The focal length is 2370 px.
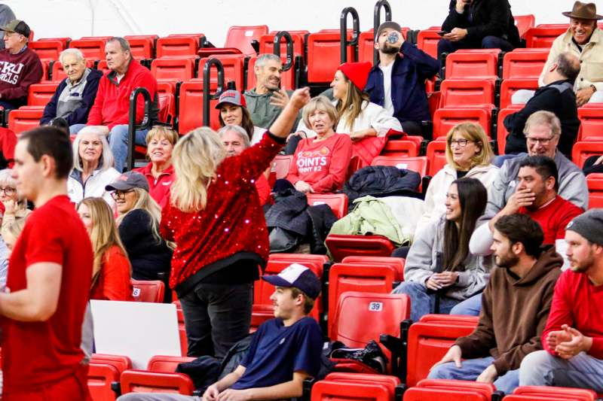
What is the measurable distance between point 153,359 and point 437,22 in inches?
446

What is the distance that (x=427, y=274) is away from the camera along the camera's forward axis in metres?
11.2

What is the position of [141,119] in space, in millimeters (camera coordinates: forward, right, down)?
(16531, -1118, -563)

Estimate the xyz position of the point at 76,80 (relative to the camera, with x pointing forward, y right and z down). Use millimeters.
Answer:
(18016, -1711, -917)

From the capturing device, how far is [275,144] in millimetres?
9461

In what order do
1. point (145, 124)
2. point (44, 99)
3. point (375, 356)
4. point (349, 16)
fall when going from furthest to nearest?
point (349, 16), point (44, 99), point (145, 124), point (375, 356)

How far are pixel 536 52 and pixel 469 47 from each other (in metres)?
1.11

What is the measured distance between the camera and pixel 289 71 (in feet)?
59.9

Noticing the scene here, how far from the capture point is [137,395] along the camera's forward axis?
32.1 ft

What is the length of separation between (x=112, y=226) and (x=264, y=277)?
1.60 metres

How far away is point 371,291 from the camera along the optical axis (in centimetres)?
1165

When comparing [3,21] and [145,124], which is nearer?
[145,124]

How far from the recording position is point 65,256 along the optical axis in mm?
6531

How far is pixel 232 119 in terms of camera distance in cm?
1502

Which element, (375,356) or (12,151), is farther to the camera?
(12,151)

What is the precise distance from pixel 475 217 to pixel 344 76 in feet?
15.0

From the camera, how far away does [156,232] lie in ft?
40.3

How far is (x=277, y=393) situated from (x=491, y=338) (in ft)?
3.01

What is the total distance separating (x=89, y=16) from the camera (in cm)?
2444

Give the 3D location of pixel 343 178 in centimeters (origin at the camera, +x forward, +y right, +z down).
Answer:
(1441, 25, -13)

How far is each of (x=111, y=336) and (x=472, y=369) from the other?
2.10 metres

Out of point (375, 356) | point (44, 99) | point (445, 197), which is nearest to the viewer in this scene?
point (375, 356)

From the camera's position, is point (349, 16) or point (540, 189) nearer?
point (540, 189)
